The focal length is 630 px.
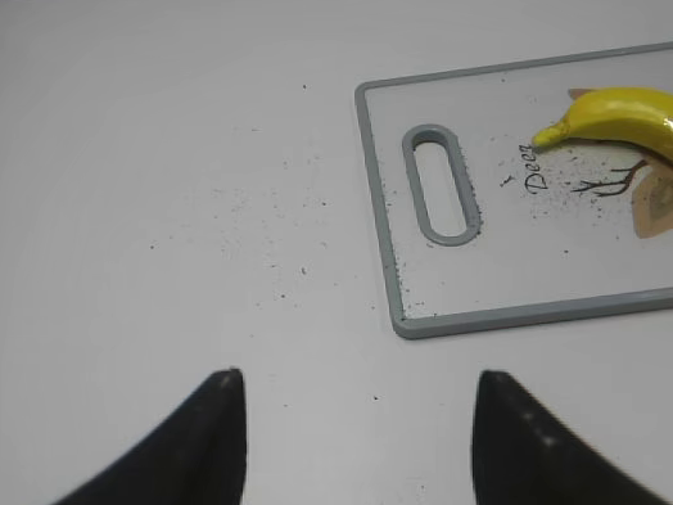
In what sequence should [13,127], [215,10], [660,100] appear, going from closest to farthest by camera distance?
[660,100] → [13,127] → [215,10]

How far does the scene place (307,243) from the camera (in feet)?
1.375

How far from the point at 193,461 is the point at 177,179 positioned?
398 mm

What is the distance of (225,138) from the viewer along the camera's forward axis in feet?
1.594

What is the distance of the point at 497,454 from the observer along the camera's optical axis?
0.335ft

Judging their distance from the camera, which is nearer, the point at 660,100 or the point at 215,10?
the point at 660,100

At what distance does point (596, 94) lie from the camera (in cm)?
43.1

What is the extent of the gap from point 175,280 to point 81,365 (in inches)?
2.94

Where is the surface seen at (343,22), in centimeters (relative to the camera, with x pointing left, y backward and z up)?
(-0.6, -56.0, 20.4)

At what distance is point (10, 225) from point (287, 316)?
218 mm

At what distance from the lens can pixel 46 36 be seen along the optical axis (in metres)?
0.586

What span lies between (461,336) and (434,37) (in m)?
0.284

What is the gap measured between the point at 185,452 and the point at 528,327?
12.29 inches

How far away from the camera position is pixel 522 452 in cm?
9.0

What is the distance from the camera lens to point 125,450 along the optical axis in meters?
0.347

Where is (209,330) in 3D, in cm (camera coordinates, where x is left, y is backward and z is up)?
(7.7, -38.7, -4.8)

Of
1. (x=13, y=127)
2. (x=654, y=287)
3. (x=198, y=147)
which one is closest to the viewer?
(x=654, y=287)

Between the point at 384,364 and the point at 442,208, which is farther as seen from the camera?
the point at 442,208

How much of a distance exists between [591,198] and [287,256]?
0.203 metres

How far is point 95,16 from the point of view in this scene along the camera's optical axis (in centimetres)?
59.8

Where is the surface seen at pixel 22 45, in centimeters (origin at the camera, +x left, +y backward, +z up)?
(28.4, -58.1, 18.7)

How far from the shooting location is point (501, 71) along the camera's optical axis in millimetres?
495

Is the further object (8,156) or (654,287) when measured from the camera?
(8,156)
